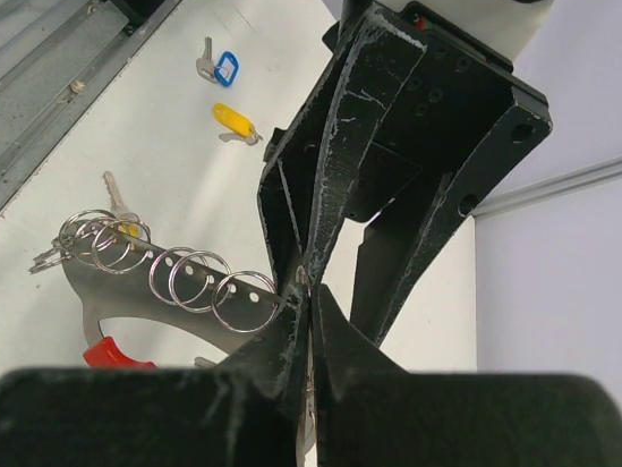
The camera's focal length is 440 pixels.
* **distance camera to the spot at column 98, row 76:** 34.7 cm
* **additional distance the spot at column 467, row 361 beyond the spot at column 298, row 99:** 18.7 cm
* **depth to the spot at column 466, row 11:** 15.6 cm
